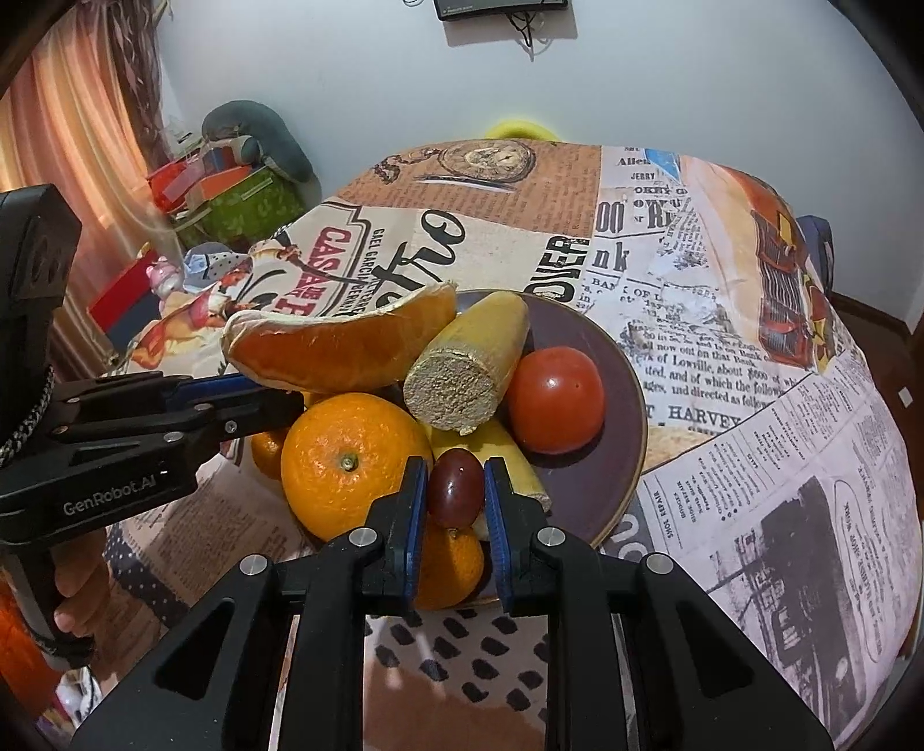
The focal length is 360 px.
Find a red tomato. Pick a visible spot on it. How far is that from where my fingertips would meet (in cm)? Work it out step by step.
Where the fingertips would meet: pixel (454, 481), depth ≈ 12.9 cm
Red tomato: pixel (554, 398), depth ≈ 14.2 cm
Forward = object depth - fingertip depth = 14.2 - 12.9 = 1.3 cm
Right of the fingertips ≈ 4.1 cm
Down from the fingertips ≈ -3.0 cm
Straight-line distance = √(forward² + right² + down²) = √(1.3² + 4.1² + (-3.0)²) = 5.2 cm
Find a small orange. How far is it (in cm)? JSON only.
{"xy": [451, 568], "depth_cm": 11.0}
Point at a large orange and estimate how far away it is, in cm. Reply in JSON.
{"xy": [352, 463], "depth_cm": 12.5}
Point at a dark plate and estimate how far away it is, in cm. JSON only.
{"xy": [624, 463], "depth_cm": 14.3}
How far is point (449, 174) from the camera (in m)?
0.40
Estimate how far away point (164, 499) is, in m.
0.07
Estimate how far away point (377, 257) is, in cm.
35.4
